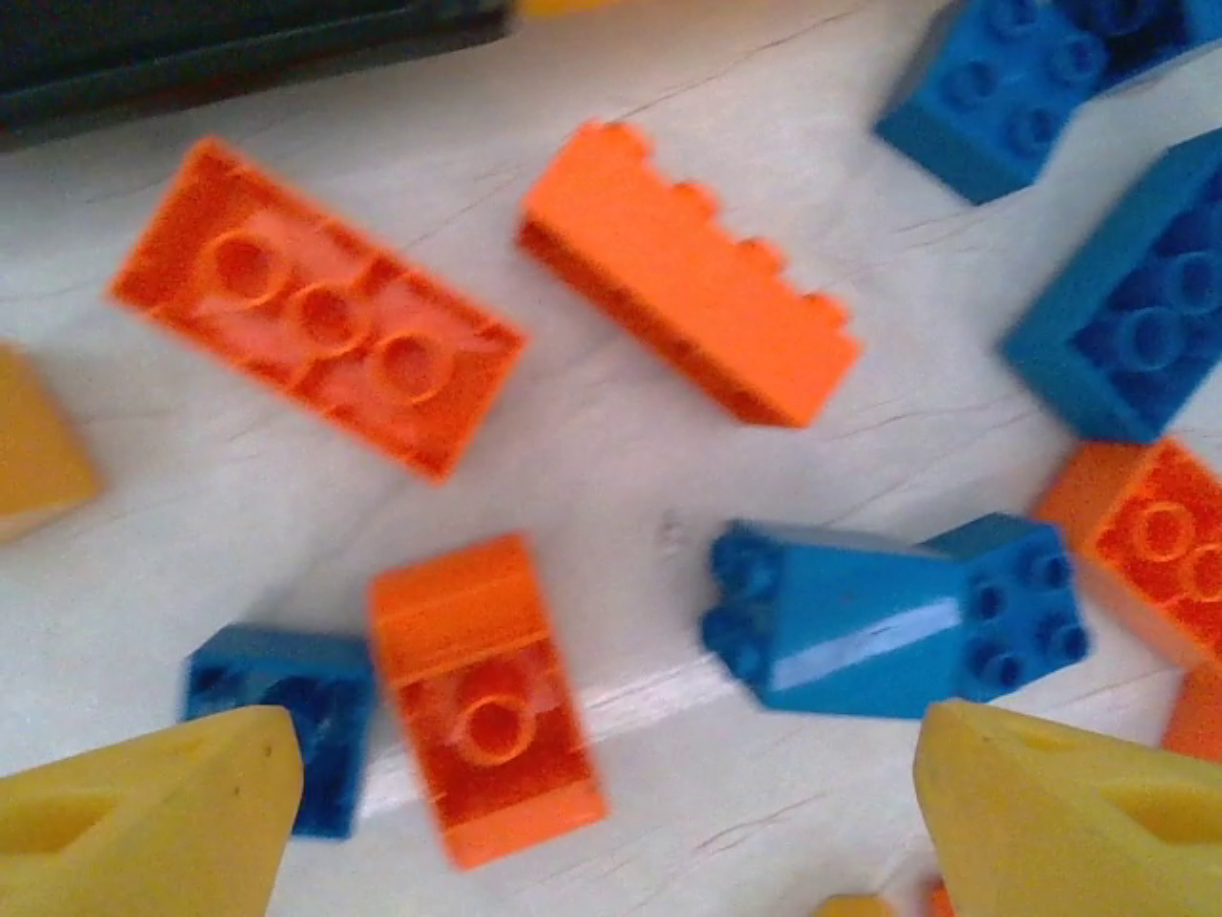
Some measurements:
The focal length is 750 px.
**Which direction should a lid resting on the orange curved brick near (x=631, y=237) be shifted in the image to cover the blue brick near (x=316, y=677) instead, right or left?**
Left

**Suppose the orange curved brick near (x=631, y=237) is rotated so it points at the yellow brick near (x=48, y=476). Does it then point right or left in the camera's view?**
Left

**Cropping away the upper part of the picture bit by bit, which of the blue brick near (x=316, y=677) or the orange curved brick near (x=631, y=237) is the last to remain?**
The blue brick

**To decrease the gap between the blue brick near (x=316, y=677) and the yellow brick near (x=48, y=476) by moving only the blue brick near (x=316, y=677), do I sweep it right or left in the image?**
Left

